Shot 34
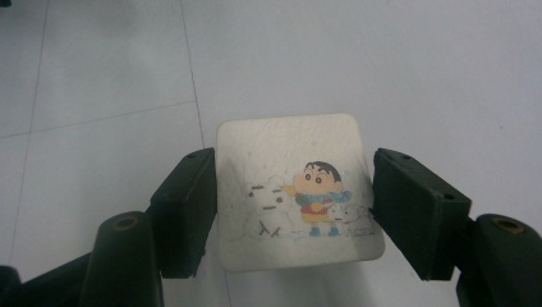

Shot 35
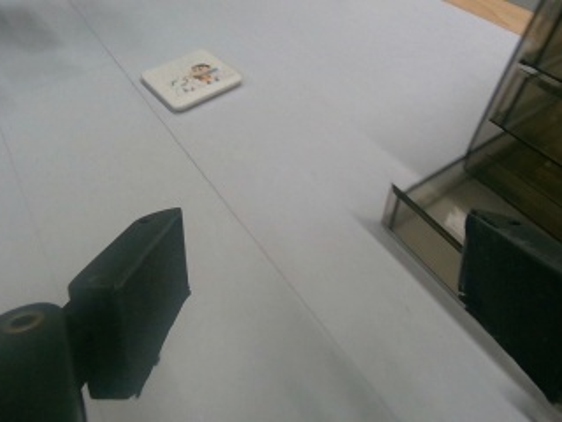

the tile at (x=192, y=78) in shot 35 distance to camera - 28 centimeters
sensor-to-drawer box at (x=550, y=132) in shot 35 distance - 17 centimeters
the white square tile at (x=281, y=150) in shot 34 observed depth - 9 centimeters
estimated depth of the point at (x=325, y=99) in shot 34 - 16 centimeters
